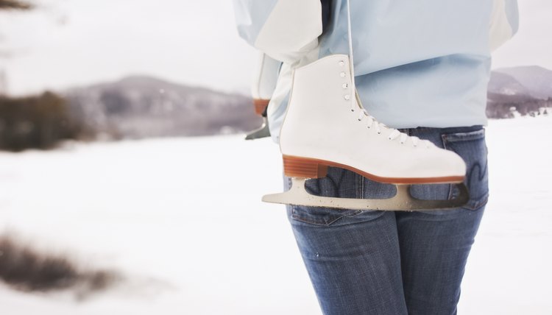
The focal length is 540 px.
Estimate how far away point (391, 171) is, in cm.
72.3
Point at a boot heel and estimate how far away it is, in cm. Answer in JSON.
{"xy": [303, 168], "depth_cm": 79.0}
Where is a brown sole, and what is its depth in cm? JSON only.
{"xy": [323, 165], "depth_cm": 80.0}
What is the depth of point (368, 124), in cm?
74.9
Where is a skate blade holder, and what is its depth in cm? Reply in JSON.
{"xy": [367, 204], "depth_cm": 75.4}
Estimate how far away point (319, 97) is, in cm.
77.6
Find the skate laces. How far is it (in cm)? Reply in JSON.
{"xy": [384, 126], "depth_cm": 75.2}
